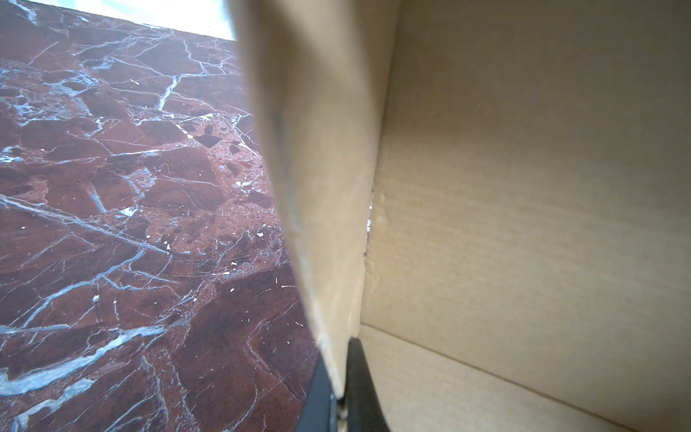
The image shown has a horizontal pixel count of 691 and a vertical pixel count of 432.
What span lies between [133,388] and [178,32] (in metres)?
0.515

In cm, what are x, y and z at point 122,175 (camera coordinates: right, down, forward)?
(-23.5, -3.9, 25.7)

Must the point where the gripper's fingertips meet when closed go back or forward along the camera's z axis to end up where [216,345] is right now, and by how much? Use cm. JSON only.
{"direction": "forward", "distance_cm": 11.4}

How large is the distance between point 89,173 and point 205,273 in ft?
0.502

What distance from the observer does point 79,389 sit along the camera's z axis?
16.5 centimetres

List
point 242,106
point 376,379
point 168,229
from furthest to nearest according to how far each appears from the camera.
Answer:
point 242,106
point 168,229
point 376,379

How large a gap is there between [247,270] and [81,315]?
12.2 cm

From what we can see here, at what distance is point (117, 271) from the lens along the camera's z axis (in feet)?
0.687

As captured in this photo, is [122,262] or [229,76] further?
[229,76]

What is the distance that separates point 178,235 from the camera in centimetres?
24.4

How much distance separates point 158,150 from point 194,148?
1.46 inches

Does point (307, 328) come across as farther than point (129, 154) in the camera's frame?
No

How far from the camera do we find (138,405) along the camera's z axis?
172 mm

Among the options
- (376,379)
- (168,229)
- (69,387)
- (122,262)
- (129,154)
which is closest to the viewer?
(376,379)

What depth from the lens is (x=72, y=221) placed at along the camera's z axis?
21.7 centimetres

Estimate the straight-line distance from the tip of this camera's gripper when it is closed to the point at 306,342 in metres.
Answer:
0.160

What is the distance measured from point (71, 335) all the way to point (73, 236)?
0.266 ft

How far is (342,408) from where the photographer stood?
0.245 feet

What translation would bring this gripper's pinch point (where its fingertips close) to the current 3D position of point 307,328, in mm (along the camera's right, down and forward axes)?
(-36, 56, 149)

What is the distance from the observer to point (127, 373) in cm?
17.8

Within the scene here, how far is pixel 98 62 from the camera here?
0.325 metres

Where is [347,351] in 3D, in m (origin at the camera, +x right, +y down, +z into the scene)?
(0.001, 0.046, 0.088)

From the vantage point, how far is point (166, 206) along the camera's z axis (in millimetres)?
256

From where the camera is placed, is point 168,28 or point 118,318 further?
point 168,28

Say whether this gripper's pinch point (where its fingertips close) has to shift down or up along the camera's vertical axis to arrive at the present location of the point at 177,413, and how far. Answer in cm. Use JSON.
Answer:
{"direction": "down", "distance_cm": 8.4}

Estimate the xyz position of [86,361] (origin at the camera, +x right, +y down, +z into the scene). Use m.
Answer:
(-0.185, 0.098, 0.173)

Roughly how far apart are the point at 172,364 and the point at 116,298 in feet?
0.228
